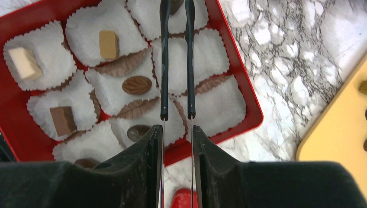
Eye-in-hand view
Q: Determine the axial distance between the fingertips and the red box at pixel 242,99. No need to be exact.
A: Approx. 7 cm.
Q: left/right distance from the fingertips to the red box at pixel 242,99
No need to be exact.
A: Right 8 cm.
